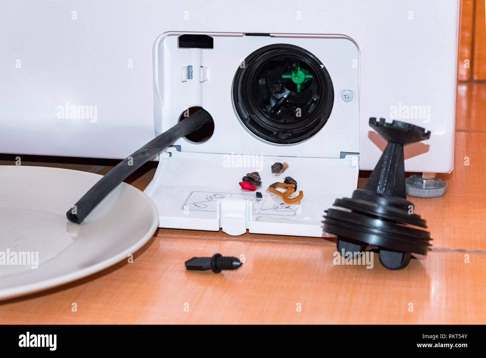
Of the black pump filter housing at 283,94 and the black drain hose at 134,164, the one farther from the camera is the black pump filter housing.
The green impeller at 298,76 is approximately 0.025 metres in width.
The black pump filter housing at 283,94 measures 0.079 metres across.
